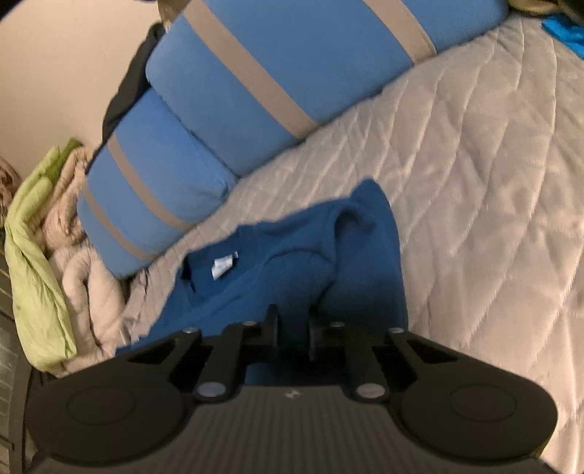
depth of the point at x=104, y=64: 60.8 centimeters
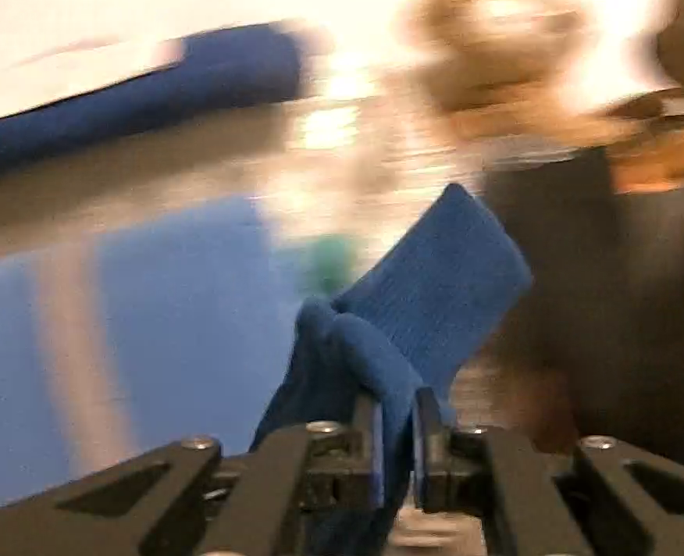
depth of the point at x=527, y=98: 66.4 centimeters
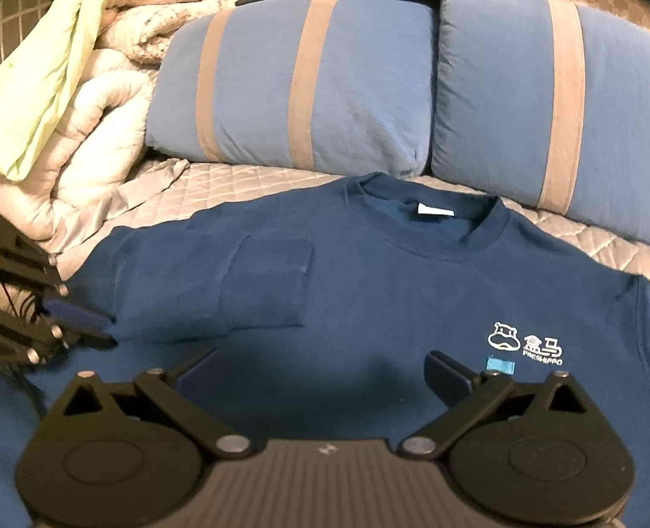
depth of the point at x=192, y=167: 62.1 centimeters
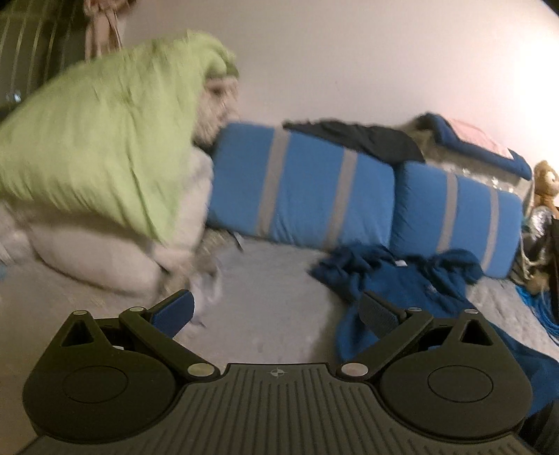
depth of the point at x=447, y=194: 66.5 centimeters
